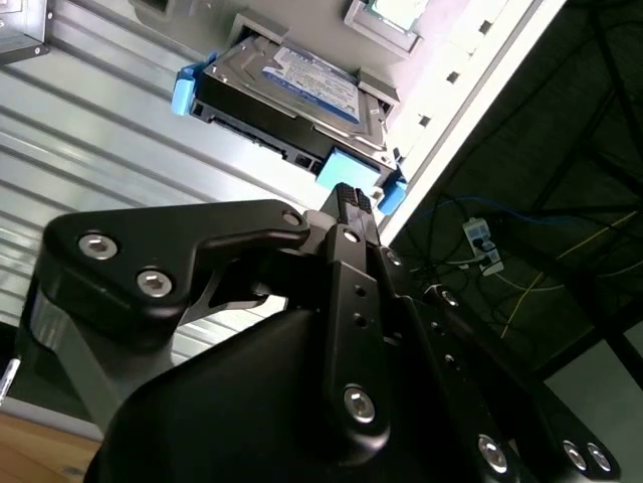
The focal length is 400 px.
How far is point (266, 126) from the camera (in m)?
0.187
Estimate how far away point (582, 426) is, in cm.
9.1
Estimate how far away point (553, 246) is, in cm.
133.7
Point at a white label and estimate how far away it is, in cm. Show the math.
Location: (304, 74)
Edge pixels: (274, 58), (357, 102)
Apparent span = sqrt((357 - 274)**2 + (102 - 58)**2) = 94 px
Actual span ~ 5.7 cm
Depth = focal length * actual span / apparent span = 400 * 5.7 / 94 = 24.3 cm
